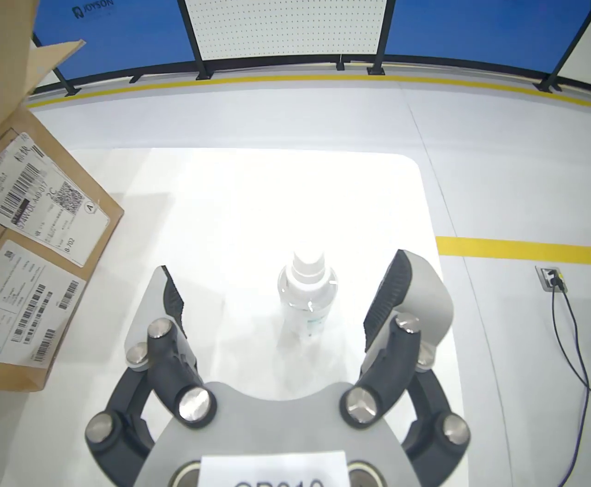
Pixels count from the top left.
<question>How far apart are the point at [159, 127] and the point at [497, 128] in real space, point to point? Answer in meters. A rough figure will do.</question>
<answer>2.3</answer>
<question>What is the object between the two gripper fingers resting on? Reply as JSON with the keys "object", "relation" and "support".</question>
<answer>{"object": "clear bottle", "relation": "on", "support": "white table"}</answer>
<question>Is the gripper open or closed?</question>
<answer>The gripper is open.</answer>
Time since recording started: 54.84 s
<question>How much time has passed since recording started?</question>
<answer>54.84 s</answer>
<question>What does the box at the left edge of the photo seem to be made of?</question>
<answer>Brown cardboard</answer>
